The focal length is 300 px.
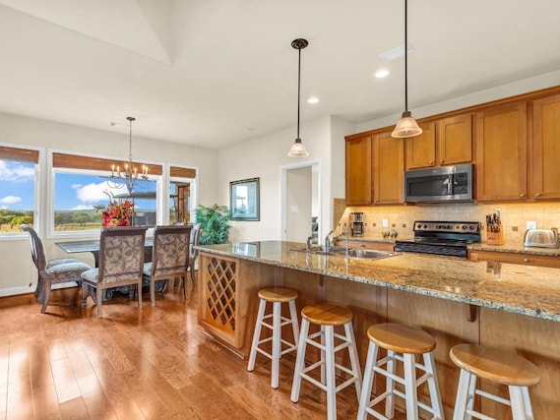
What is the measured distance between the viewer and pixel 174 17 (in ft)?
8.60

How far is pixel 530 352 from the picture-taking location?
141 cm

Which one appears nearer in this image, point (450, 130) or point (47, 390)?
point (47, 390)

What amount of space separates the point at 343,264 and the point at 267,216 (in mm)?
3437

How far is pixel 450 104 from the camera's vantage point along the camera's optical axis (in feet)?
12.2

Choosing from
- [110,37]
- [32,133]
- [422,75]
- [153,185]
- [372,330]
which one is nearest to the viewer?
[372,330]

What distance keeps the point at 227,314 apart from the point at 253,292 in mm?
319

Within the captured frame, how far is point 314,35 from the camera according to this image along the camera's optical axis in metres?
2.38

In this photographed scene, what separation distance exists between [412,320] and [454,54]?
2334mm

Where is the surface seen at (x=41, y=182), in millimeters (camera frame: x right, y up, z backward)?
(-3549, 410, -4246)

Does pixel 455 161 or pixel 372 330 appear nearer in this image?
pixel 372 330

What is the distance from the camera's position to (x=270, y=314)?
254cm

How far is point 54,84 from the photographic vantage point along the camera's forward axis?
3.10 metres

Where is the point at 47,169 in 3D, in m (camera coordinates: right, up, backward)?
(-3.49, 0.61, -4.29)

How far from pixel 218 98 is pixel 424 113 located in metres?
2.64

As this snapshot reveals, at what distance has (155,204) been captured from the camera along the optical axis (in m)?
5.57

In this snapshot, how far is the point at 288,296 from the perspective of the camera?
214 cm

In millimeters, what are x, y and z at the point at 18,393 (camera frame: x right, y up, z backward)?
(-1718, -1207, -1863)

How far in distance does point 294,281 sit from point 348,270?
0.90m

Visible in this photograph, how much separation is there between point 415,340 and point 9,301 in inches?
191

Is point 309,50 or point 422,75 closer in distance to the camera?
point 309,50

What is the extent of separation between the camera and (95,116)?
4135mm

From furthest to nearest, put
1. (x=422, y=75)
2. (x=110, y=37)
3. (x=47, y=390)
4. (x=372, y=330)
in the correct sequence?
1. (x=422, y=75)
2. (x=110, y=37)
3. (x=47, y=390)
4. (x=372, y=330)
